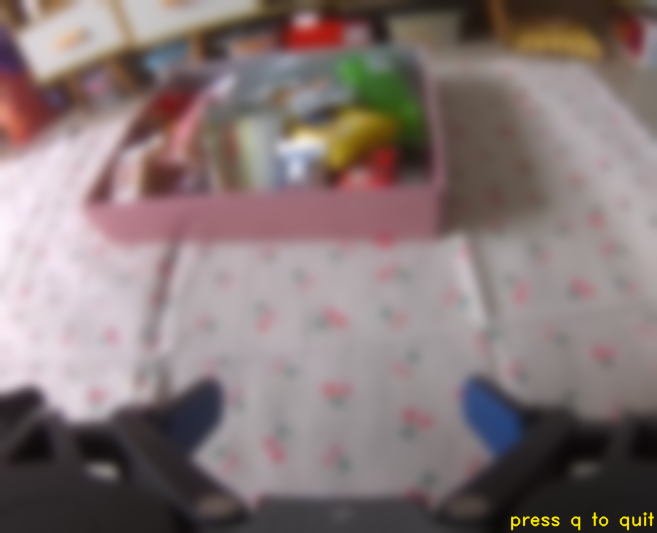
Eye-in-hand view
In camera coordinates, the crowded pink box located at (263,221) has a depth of 269 millimeters.
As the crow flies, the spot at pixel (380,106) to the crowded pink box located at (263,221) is 121 millimeters.
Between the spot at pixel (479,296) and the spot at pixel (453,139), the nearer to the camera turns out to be the spot at pixel (479,296).
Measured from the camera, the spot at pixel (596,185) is 268 millimeters away.
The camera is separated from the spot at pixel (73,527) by 44 millimeters.
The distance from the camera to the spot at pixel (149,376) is 234 millimeters.
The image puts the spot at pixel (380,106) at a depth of 294 millimeters.
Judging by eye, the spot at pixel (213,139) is 280 millimeters from the camera.
